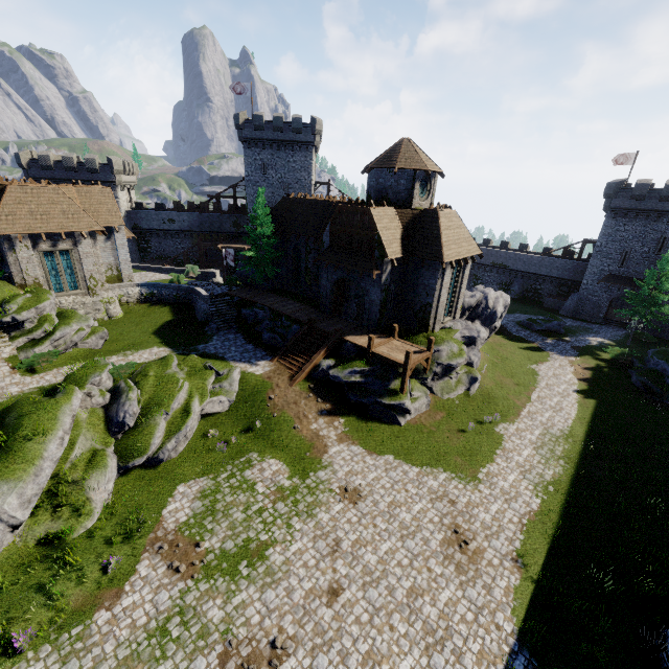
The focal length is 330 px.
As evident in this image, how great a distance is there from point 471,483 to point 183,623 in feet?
47.2

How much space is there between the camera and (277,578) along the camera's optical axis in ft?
43.3

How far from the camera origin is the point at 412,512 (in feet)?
53.3

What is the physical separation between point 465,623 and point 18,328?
30.3 m

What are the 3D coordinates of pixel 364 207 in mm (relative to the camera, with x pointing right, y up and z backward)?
(2110, 8994, -23688)

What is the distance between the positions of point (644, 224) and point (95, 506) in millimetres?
57326

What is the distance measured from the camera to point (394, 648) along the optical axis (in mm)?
11422

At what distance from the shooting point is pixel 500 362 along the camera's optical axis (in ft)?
100

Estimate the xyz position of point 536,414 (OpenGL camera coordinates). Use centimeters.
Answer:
(1475, -583, -2439)

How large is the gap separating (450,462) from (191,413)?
1517cm

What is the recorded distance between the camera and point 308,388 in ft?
75.7

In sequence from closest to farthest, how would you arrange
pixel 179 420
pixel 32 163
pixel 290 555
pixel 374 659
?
pixel 374 659
pixel 290 555
pixel 179 420
pixel 32 163

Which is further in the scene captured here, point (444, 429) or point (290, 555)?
point (444, 429)

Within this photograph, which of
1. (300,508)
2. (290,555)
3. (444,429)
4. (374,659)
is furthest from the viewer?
(444,429)

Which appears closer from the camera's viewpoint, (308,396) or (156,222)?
(308,396)

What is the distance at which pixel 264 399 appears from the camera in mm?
22031

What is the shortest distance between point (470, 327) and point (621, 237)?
1158 inches

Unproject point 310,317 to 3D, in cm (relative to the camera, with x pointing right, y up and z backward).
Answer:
(-189, 139, -2688)

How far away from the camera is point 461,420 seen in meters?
23.1

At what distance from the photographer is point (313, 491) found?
1703 cm

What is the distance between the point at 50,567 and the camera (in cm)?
1270

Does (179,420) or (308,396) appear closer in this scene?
(179,420)

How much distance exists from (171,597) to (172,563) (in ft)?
3.86
